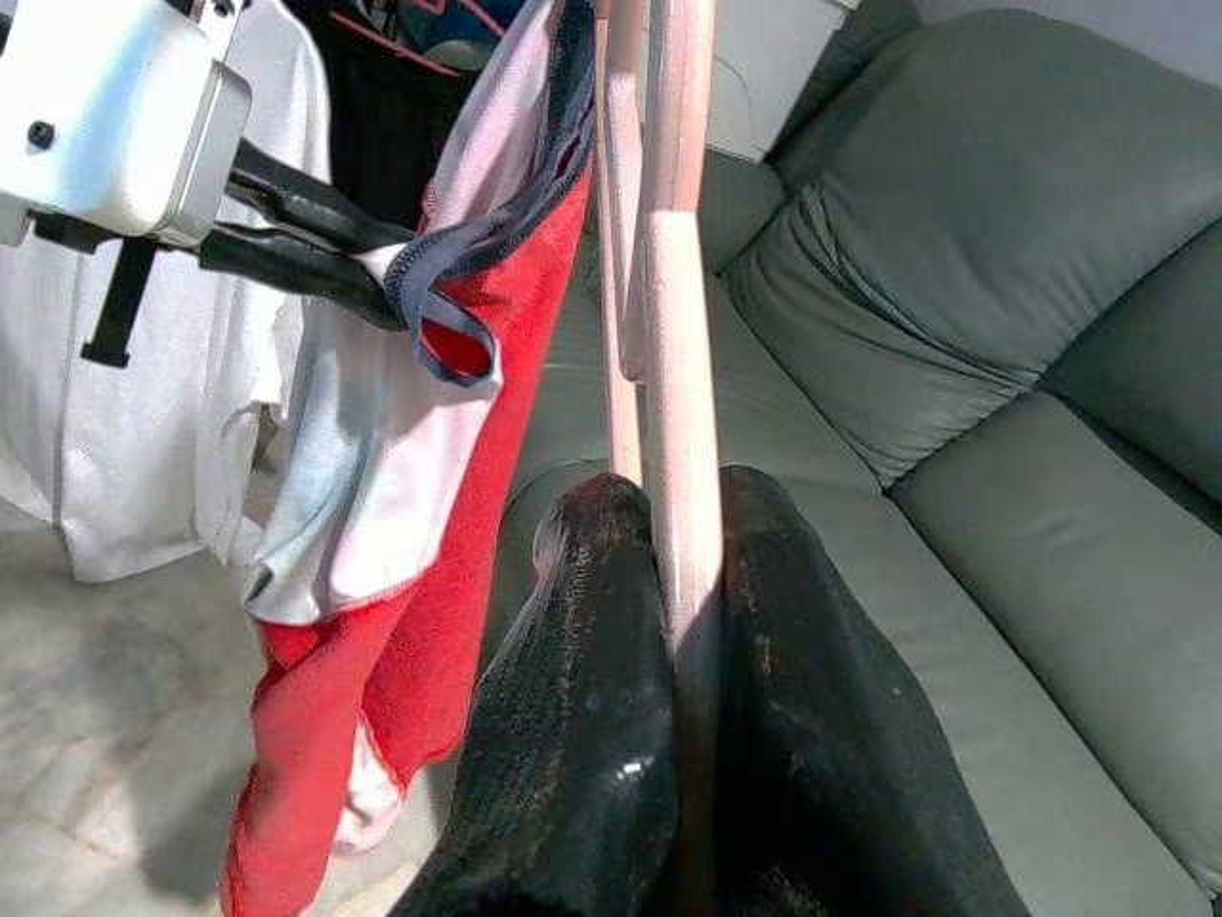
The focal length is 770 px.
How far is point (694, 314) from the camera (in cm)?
7.9
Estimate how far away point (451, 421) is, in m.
0.313
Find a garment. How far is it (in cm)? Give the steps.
Position in the image: (371, 574)
Opposite edges: (292, 430), (508, 480)
Size in pixels = √((508 − 292)² + (480 − 430)²) = 222 px
Physical size ≈ 9.8 cm
Distance from the camera = focal length × physical size / size in pixels = 770 × 9.8 / 222 = 34.0 cm
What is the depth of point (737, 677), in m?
0.063
